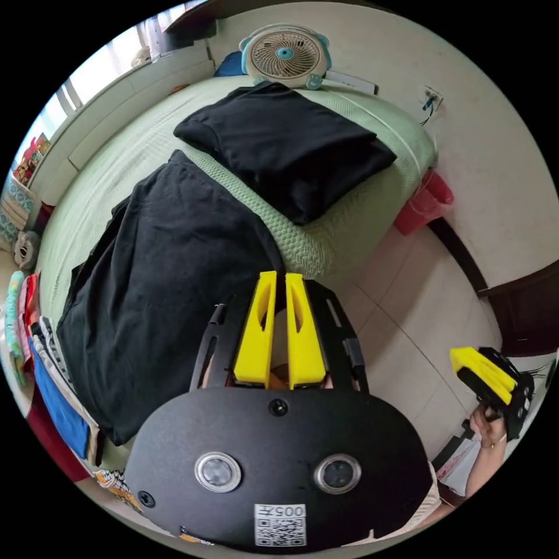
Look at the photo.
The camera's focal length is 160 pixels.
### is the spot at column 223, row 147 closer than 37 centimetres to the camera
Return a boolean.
true

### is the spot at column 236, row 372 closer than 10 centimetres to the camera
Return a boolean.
true

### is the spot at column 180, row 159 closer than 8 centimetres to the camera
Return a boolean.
false

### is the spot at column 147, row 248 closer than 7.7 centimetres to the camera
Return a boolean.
false

